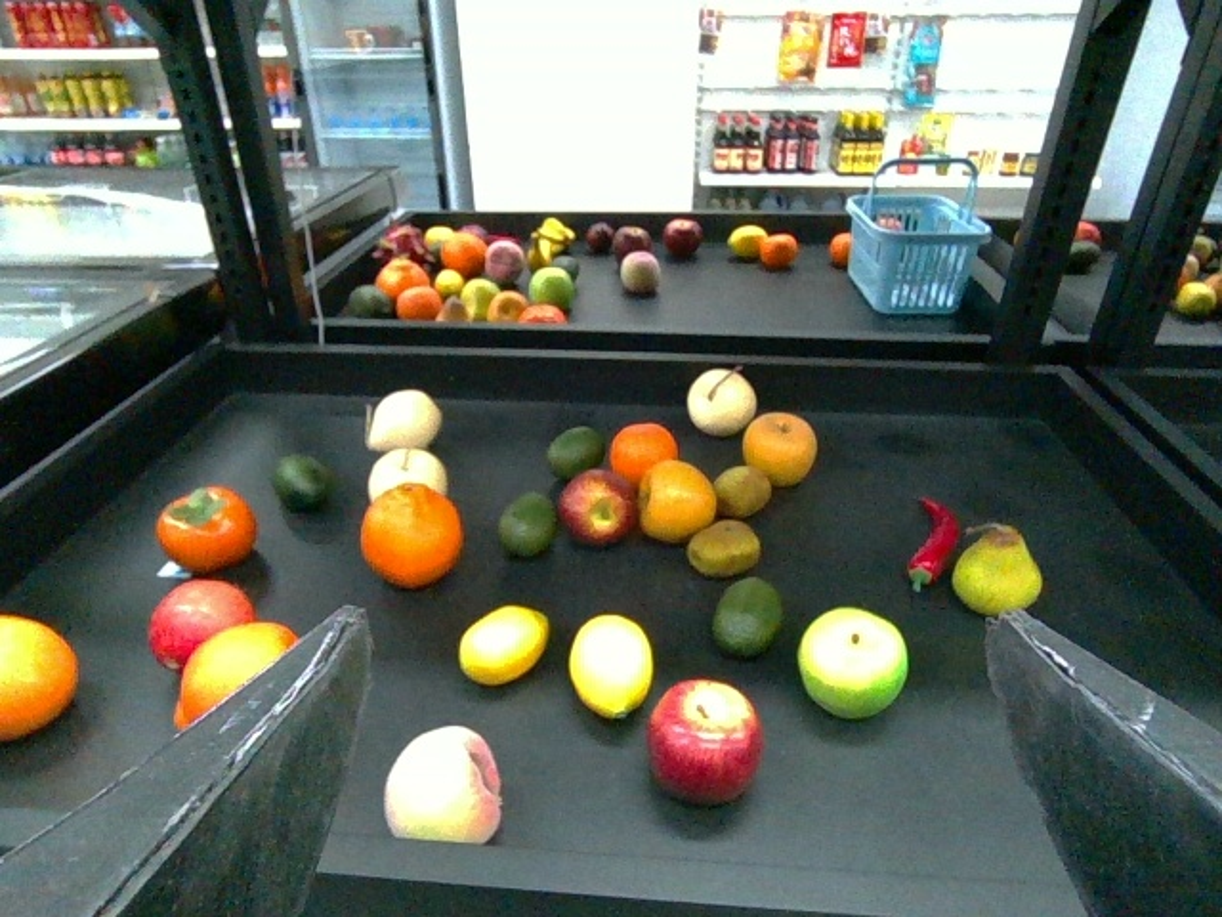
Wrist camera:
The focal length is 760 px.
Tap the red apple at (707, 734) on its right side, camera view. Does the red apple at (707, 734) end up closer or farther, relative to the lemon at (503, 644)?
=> closer
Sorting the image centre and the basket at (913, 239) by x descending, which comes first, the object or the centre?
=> the object
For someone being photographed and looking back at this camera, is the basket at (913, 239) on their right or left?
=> left
